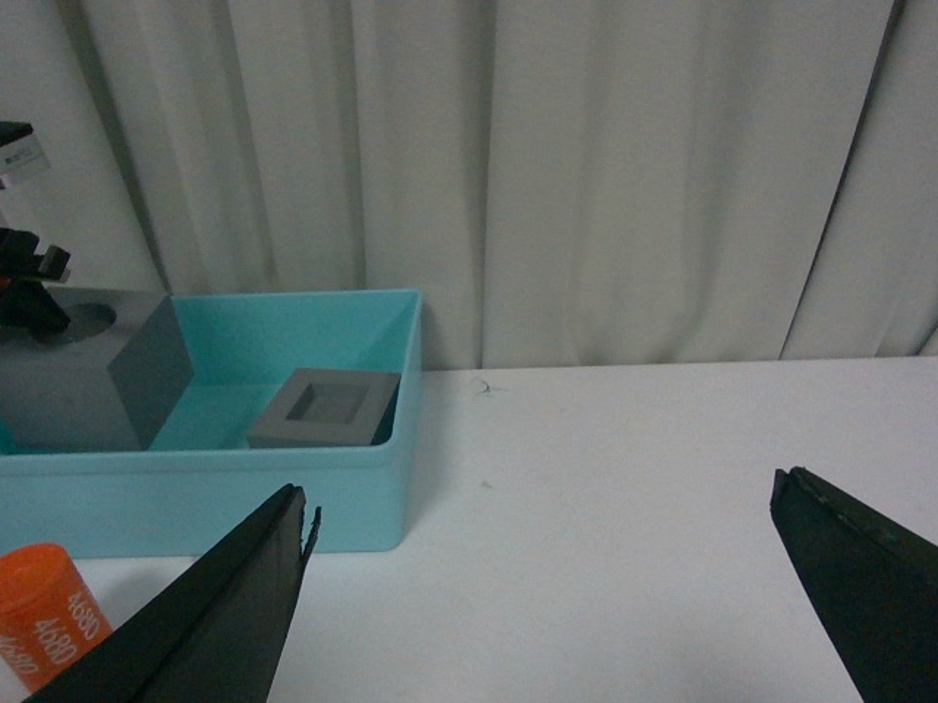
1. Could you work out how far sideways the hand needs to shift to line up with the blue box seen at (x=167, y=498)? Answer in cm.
20.7 cm left
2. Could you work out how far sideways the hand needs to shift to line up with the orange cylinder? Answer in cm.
22.9 cm left
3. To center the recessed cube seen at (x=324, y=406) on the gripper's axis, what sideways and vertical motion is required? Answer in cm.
12.2 cm left and 18.9 cm down
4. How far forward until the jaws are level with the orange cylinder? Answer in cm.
approximately 11.8 cm
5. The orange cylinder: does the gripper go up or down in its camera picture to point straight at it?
down
